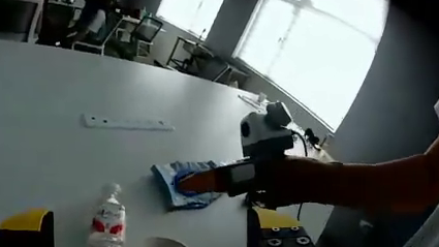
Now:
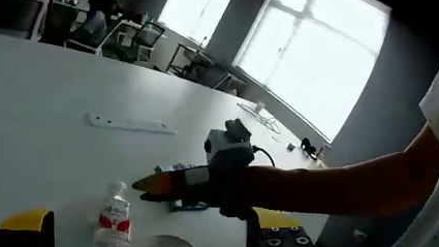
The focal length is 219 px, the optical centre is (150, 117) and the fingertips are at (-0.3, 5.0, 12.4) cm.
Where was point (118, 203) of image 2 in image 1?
[111, 206]
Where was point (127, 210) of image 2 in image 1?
[121, 213]
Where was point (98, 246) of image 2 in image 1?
out of view
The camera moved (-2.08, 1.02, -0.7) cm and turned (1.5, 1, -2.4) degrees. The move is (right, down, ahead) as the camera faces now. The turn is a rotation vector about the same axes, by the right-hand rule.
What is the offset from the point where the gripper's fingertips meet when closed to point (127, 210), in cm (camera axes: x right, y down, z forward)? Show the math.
Match in image 1: (121, 213)
Lens distortion: too large to triangulate
Depth ≈ 30.9 cm
Right of the camera ≈ -3.5 cm
Down from the camera ≈ 14.2 cm
From the fingertips = (right, down, depth) - fingertips = (-3.5, 14.2, 30.9) - (-0.3, 5.0, 12.4) = (-3.2, 9.2, 18.5) cm
Between the fingers? no
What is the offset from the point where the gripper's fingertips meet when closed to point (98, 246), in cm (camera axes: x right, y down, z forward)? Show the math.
Match in image 1: out of view, so can't triangulate
Depth ≈ 24.8 cm
Right of the camera ≈ -6.9 cm
Down from the camera ≈ 17.2 cm
From the fingertips = (right, down, depth) - fingertips = (-6.9, 17.2, 24.8) - (-0.3, 5.0, 12.4) = (-6.6, 12.2, 12.4) cm
Between the fingers? no
